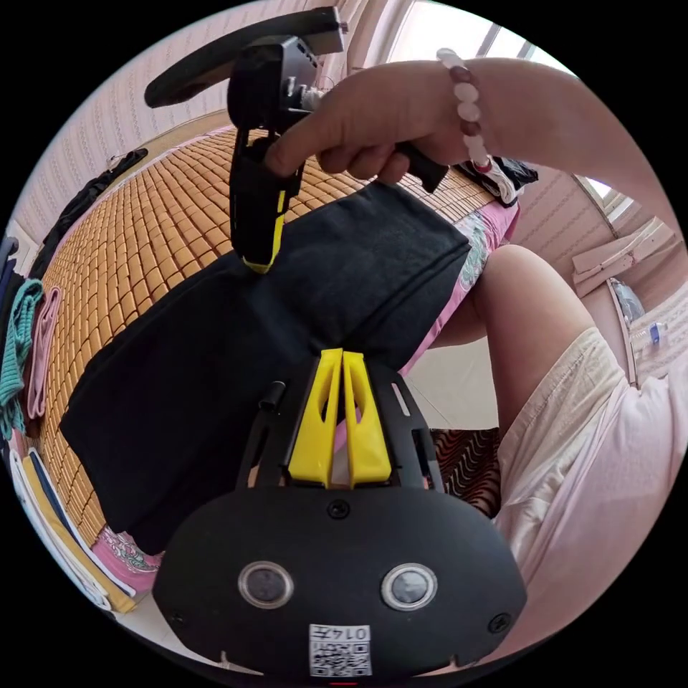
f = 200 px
Now find how far the surface at (380,294) is from the surface at (234,330). [meters] Reply in plain English. -> The surface at (234,330) and the surface at (380,294) are 0.154 m apart.
checking depth order, the surface at (180,398) or the surface at (454,290) nearer the camera? Reply in plain English. -> When the surface at (180,398) and the surface at (454,290) are compared by distance to the camera, the closer is the surface at (180,398).
Can you tell how far the surface at (508,396) is from the camera (meters)? Reply in plain English. -> Relative to the camera, the surface at (508,396) sits at a depth of 0.238 m.
What is the distance between the camera and the surface at (475,466) (meters)? Reply in plain English. -> The scene depth at the surface at (475,466) is 0.251 m.
Less than 0.08 m from the camera: is that where the surface at (234,330) is? Write 1 for yes and 0 for no. -> 0
What is the direct line distance between the surface at (454,290) and the surface at (180,398) (meters)? Reply in plain English. -> Between the surface at (454,290) and the surface at (180,398), the distance is 0.375 m.
Please compute the straight-line distance between the surface at (475,466) and the surface at (353,218). [meters] Reply in plain English. -> distance from the surface at (475,466) to the surface at (353,218) is roughly 0.415 m
